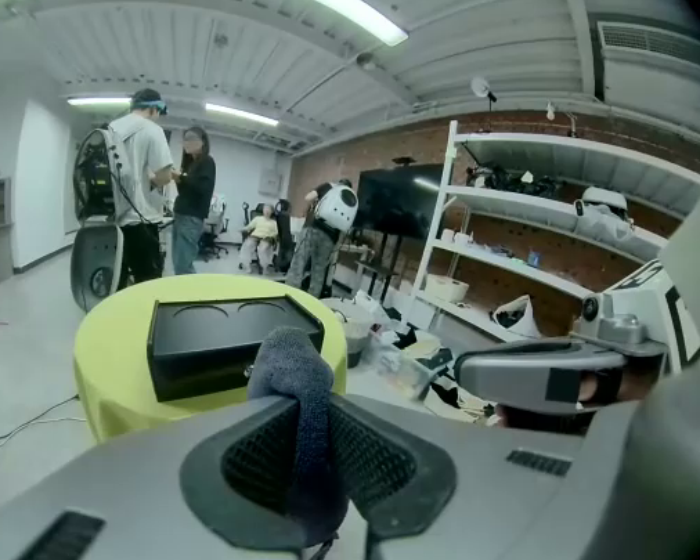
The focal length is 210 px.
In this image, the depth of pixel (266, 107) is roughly 3.034 m.
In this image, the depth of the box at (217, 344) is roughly 0.222 m.
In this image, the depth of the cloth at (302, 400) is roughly 0.091 m.
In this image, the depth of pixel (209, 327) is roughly 0.251 m.
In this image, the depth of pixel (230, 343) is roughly 0.233 m.
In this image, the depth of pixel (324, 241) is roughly 2.024 m.
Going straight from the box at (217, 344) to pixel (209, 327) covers 0.047 m.
